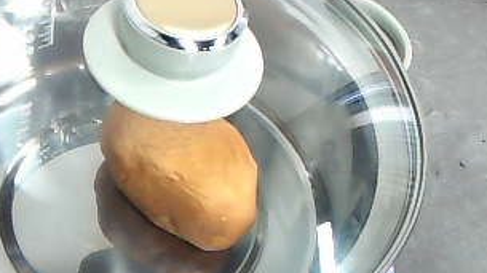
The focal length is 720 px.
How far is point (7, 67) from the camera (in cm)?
36.5
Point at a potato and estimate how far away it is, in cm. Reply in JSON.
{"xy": [187, 176], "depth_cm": 34.0}
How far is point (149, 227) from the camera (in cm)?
38.4
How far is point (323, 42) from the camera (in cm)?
39.1
